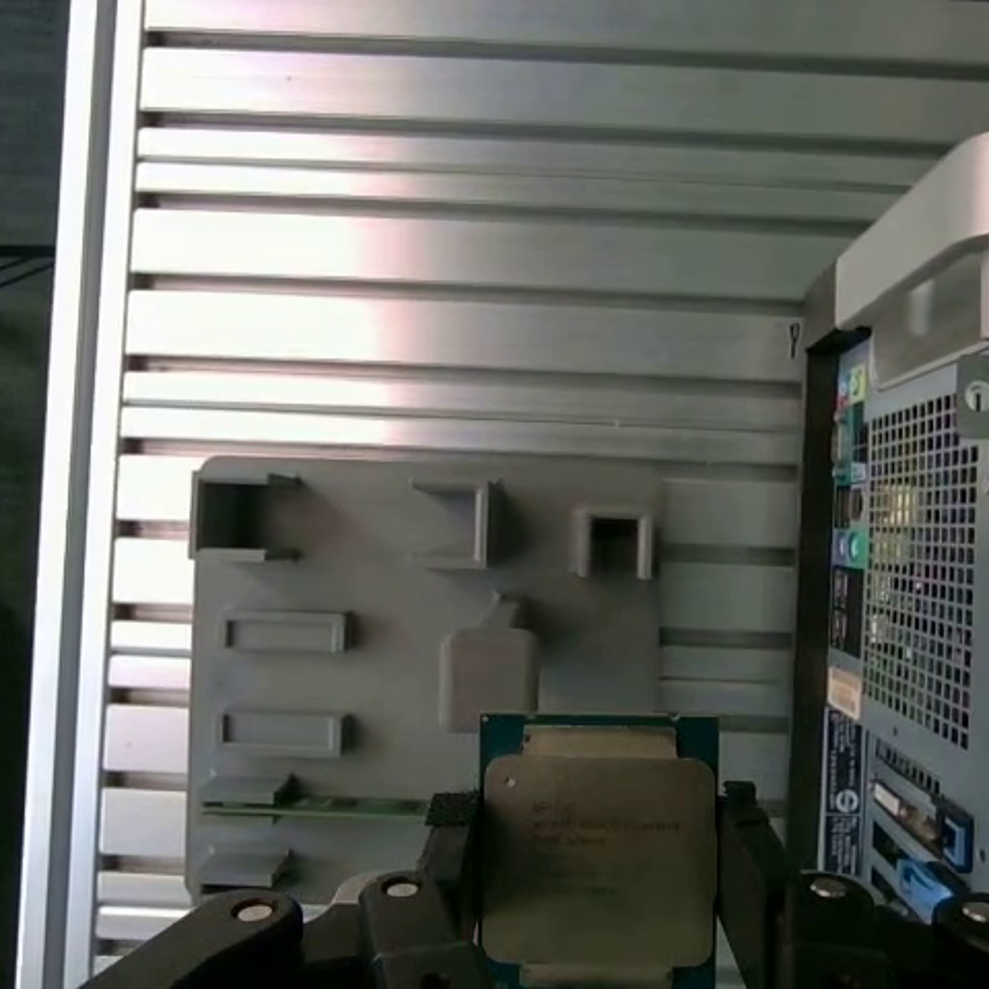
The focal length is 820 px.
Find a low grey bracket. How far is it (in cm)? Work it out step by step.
Location: (608, 536)
Edge pixels: (571, 543), (654, 543)
Apparent span = 654 − 571 = 83 px
Physical span ≈ 3.4 cm
Distance from the camera = focal length × physical span / apparent span = 820 × 3.4 / 83 = 33.6 cm
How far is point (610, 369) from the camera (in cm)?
39.1
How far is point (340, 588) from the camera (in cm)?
38.2
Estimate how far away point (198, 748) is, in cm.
38.0
